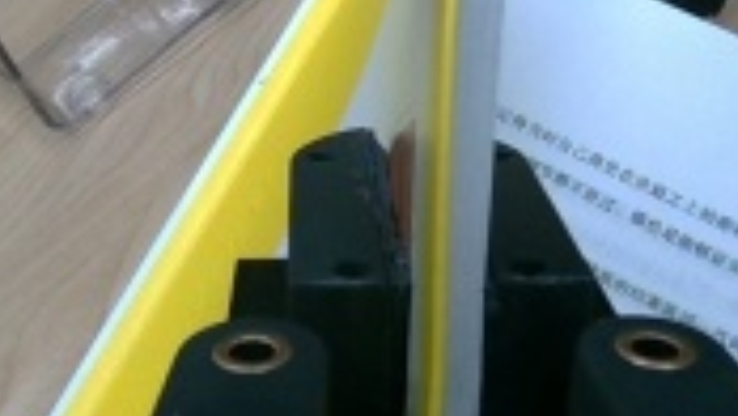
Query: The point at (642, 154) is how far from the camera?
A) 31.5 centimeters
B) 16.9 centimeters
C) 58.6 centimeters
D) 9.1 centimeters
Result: B
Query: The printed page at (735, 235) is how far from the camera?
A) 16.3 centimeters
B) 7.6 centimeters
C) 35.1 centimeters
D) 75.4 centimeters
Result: A
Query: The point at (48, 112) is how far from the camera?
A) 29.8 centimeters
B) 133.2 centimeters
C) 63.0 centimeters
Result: A
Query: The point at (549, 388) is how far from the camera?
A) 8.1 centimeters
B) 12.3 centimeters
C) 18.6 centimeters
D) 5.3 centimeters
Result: A
